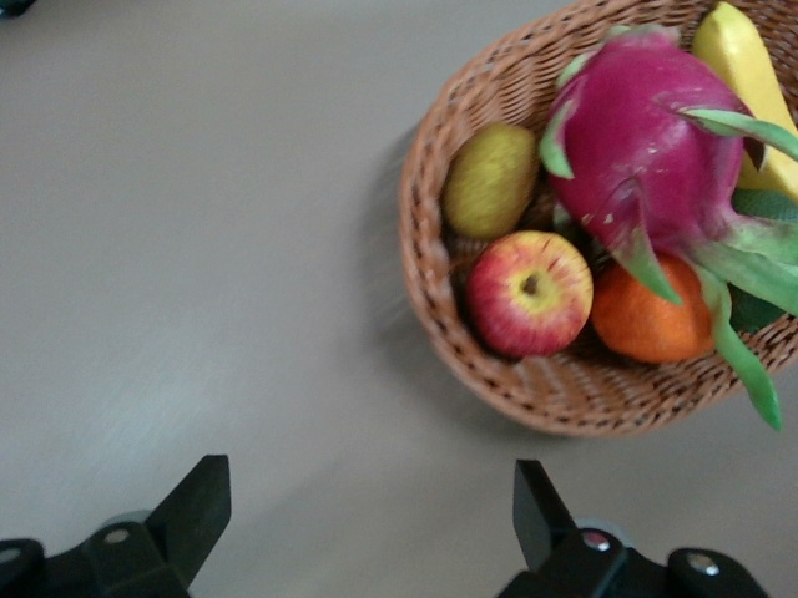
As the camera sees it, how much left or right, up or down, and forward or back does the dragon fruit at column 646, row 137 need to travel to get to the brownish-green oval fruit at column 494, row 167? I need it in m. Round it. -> 0.07 to the left; 0.01 down; 0.03 forward
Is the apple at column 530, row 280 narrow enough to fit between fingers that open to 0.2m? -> Yes
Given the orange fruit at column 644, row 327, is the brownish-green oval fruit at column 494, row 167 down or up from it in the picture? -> up
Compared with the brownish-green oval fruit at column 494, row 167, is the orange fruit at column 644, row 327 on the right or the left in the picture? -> right
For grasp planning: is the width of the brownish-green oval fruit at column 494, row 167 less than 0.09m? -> Yes
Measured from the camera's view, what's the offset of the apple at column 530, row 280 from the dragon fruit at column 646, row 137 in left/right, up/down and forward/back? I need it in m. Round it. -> 0.05 to the left; 0.07 down; 0.03 forward
